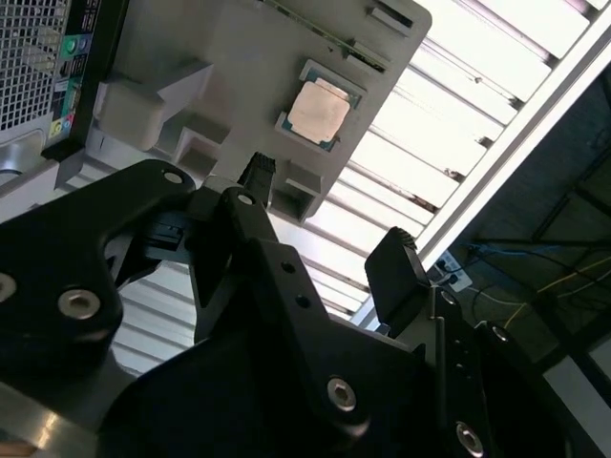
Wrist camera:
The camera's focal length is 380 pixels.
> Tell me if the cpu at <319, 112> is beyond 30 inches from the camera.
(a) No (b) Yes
a
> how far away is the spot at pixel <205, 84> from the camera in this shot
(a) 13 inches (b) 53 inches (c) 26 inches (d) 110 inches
a
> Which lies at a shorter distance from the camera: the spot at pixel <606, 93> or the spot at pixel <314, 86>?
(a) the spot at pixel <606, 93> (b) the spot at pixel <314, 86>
b
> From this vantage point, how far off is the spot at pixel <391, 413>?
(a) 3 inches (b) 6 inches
a
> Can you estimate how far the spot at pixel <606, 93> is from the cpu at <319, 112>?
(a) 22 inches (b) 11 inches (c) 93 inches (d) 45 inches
d
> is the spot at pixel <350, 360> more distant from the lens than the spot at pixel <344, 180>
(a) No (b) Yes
a
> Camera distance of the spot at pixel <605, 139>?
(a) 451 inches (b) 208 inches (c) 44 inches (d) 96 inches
c
